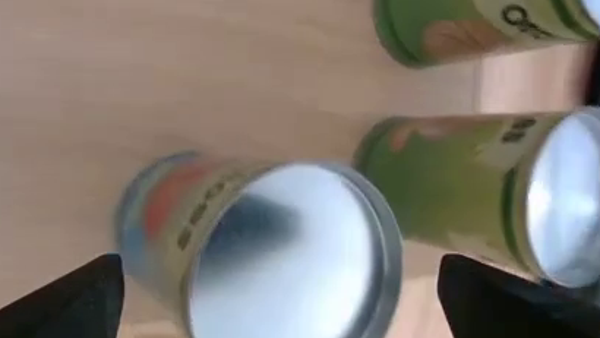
Okay, the spot at (147,13) versus the spot at (290,236): which one's closer to the camera?
Answer:
the spot at (290,236)
Camera distance of the spot at (521,10)?
Answer:
20.2 cm
Determine the distance from the spot at (460,47) to the spot at (53,138).
Answer:
19.0 cm
camera to the spot at (289,300) distance pls
Answer:
14.1 cm
